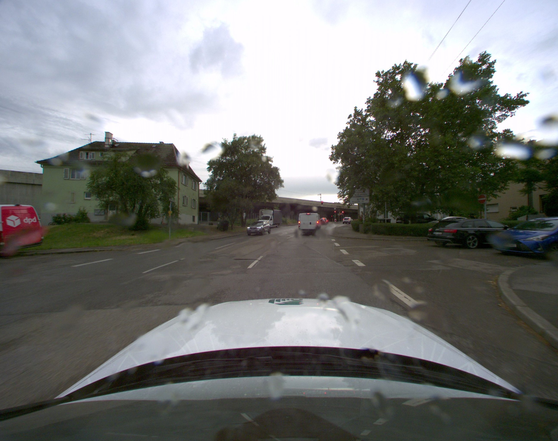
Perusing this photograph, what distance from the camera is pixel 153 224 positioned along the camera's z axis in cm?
2514

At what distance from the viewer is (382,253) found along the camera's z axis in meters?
9.17

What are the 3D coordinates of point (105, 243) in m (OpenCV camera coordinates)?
(-12.35, 1.62, 14.54)

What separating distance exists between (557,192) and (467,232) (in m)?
23.0

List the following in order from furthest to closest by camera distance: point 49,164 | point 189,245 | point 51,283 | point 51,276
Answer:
point 49,164
point 189,245
point 51,276
point 51,283

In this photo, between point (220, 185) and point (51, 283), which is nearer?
point (51, 283)

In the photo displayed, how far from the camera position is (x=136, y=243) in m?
14.5

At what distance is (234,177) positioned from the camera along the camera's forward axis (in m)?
30.0

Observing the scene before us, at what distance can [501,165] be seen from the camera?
17.4m

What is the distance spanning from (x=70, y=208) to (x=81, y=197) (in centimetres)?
182

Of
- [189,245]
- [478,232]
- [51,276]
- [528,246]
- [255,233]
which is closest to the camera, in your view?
[51,276]

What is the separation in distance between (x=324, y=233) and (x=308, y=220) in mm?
4171

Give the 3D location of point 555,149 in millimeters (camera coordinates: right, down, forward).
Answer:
(23846, -6026, 18231)

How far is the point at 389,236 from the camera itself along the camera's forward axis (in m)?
16.3

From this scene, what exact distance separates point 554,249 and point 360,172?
1737 cm

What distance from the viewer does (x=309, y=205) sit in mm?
68123

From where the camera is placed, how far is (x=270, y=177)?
3372 cm

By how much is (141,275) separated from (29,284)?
257cm

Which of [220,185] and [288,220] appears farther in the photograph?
[288,220]

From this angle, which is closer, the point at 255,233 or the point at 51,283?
the point at 51,283

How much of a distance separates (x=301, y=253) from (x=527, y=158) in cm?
1996

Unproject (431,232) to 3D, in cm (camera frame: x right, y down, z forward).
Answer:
(805, 72, 1135)

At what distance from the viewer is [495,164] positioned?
17711 millimetres
